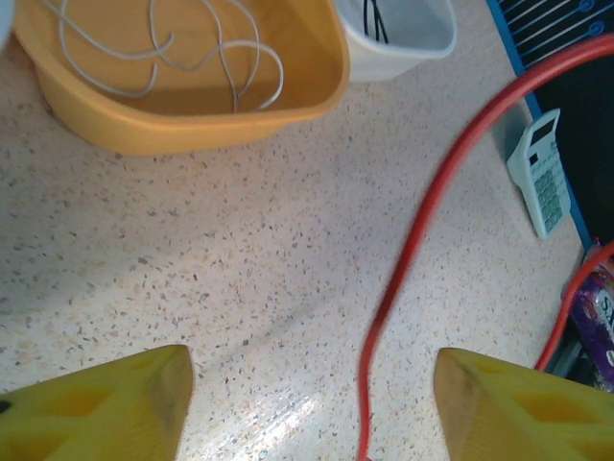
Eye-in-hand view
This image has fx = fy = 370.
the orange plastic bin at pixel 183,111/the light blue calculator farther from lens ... the light blue calculator
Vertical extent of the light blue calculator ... 0.042 metres
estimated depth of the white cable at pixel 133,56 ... 0.208 metres
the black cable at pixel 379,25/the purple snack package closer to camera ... the black cable
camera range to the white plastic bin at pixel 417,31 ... 0.340 metres
